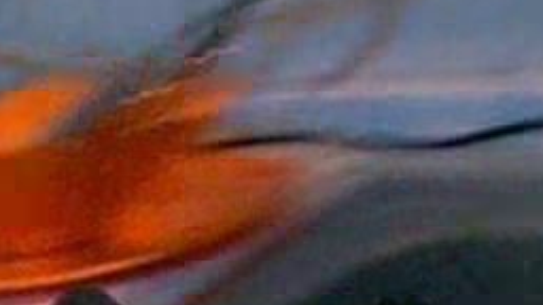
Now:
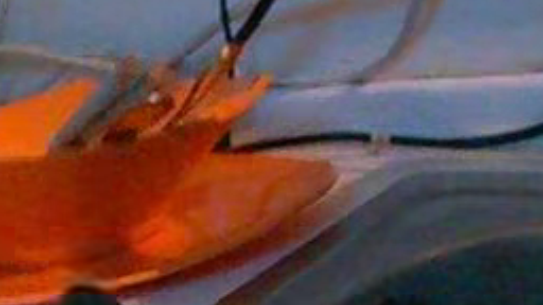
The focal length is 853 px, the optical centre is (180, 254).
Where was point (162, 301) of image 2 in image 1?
[140, 290]
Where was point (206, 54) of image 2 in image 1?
[177, 55]
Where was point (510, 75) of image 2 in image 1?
[467, 83]
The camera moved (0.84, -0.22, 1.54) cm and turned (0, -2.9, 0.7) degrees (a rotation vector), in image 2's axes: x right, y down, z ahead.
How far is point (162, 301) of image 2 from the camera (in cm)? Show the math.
Match in image 1: (140, 290)
Lens distortion: small
Without the rotation = (140, 290) rotated by (0, 2.9, -0.7) degrees = (184, 290)
Shift in x = 184 - 162 = 22 px
Pixels from centre = 184 - 180 = 4 px
Depth = (focal length * move right - pixels from centre * move ahead) / shift = (853 * 0.84 - 4 * 1.54) / 22 = (716.52 - 6.16) / 22 = 710.36 / 22 = 32.3 cm
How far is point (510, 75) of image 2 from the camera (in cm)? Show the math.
Match in image 1: (467, 83)
Lens distortion: small
Without the rotation = (467, 83) rotated by (0, 2.9, -0.7) degrees = (514, 76)
Shift in x = 514 - 510 = 4 px, too small to triangulate
Estimated depth ≈ 43.1 cm
